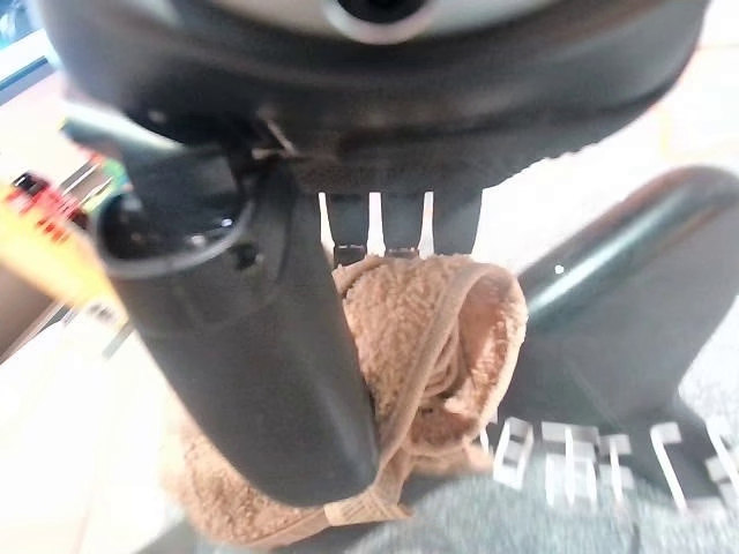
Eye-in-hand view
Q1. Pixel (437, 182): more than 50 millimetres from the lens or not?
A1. yes

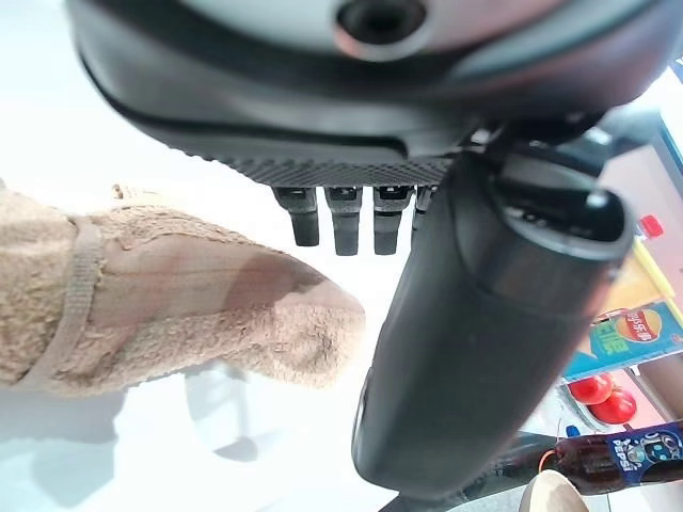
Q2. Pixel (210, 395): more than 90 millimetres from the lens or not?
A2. yes

